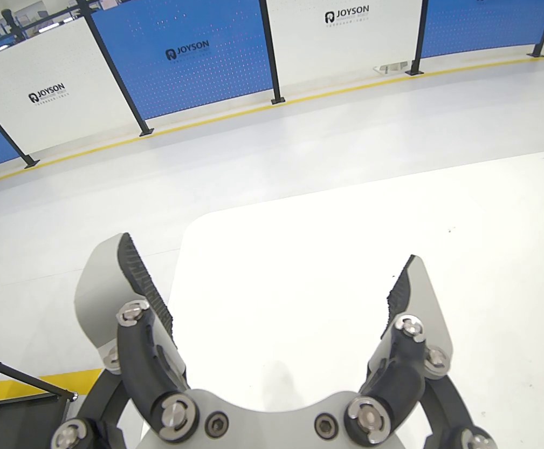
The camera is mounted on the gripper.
Depth reading at the spot at pixel [530, 58]? A rough figure will do.
Answer: around 9 feet
So how far away from us is the spot at pixel [406, 19] in this picture? A rough figure will do.
Answer: around 8 feet
Depth check: which is nearer the camera, the spot at pixel [173, 212] or the spot at pixel [359, 307]?
Answer: the spot at pixel [359, 307]
Say the depth of the spot at pixel [399, 94]. A rough figure will do.
Answer: around 8 feet
How far from the camera would you say the spot at pixel [29, 262] is? A rough figure will do.
Answer: around 5 feet
Find the depth of the spot at pixel [10, 273]. A rough figure will do.
Answer: around 5 feet
What is the distance between the spot at pixel [29, 262] and the spot at pixel [530, 58], measured point to point? A rough figure will do.
Answer: around 16 feet
So how far is the spot at pixel [406, 19] from the spot at pixel [173, 212]? A rough figure will do.
Answer: around 8 feet
